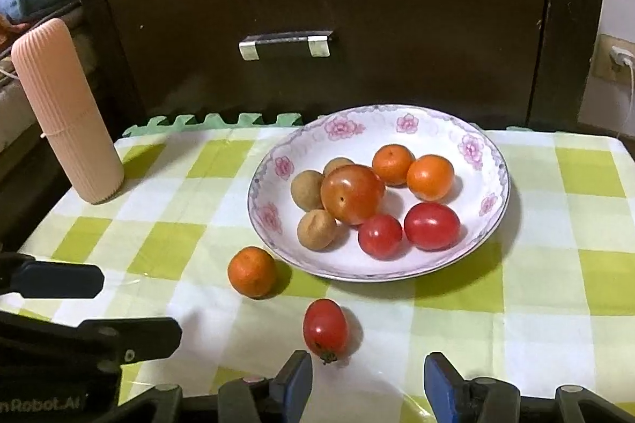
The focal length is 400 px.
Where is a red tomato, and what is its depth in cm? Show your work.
Pixel: (433, 226)
Opposite edges: (404, 226), (459, 226)
Size in pixels = 459 - 404 = 55 px
Actual size: about 3.4 cm
Depth = focal length * actual size / size in pixels = 400 * 3.4 / 55 = 24.7 cm
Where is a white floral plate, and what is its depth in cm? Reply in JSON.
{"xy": [352, 134], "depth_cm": 32.8}
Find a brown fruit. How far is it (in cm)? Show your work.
Pixel: (316, 228)
Opposite edges: (302, 244), (331, 215)
Size in pixels = sqrt((331 - 302)^2 + (244 - 215)^2) = 41 px
Actual size: about 2.7 cm
Depth = focal length * actual size / size in pixels = 400 * 2.7 / 41 = 26.3 cm
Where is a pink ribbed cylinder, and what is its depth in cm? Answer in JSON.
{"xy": [63, 102], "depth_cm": 24.9}
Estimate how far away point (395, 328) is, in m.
0.235
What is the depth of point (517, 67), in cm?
29.8
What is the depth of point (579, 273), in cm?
24.2
